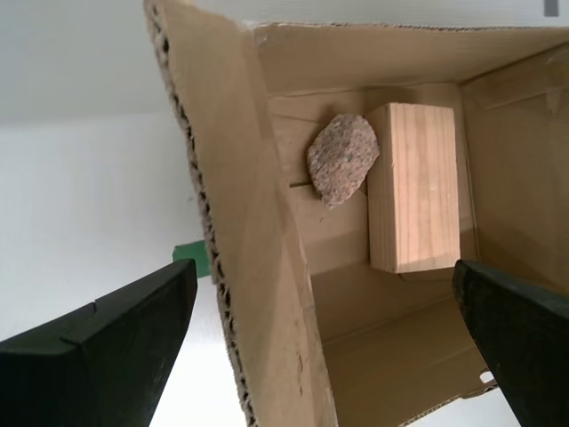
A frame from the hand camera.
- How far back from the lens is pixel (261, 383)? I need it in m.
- approximately 0.083 meters
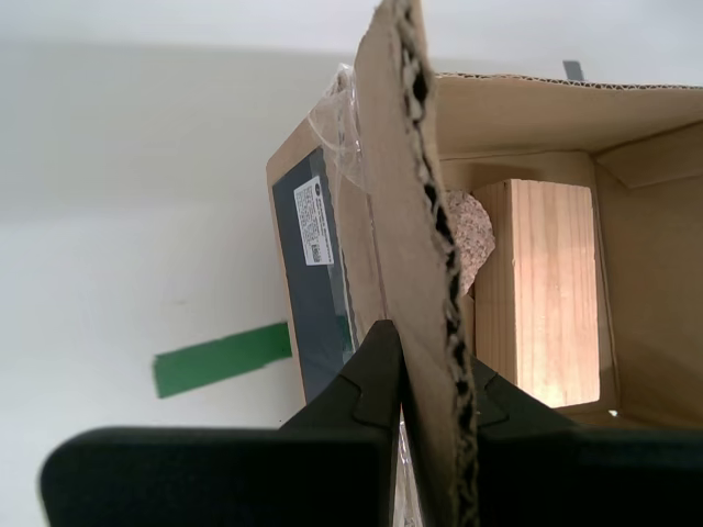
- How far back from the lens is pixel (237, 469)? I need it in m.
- approximately 0.036 meters
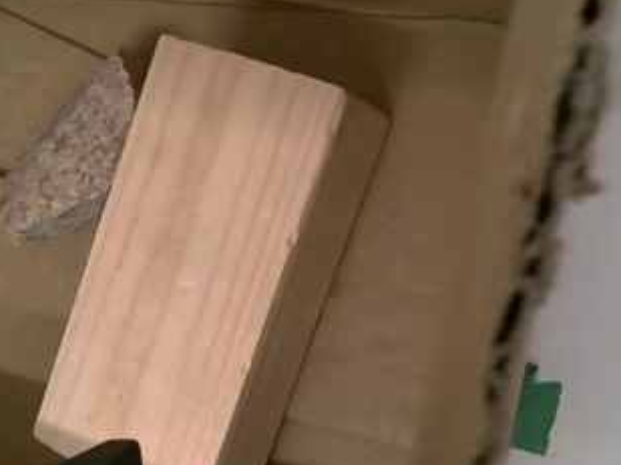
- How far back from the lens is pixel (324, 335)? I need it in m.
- approximately 0.239 meters
